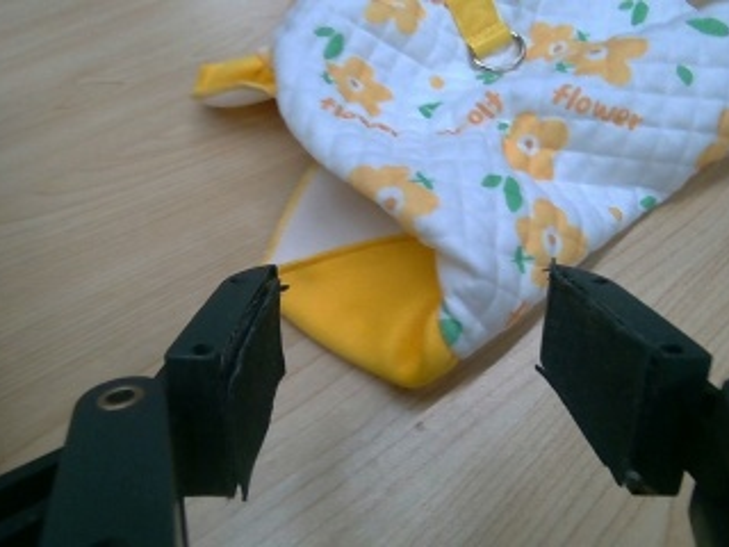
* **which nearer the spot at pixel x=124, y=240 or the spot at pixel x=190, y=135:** the spot at pixel x=124, y=240
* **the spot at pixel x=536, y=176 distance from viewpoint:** 17 centimetres
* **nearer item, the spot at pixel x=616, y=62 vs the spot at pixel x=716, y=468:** the spot at pixel x=716, y=468
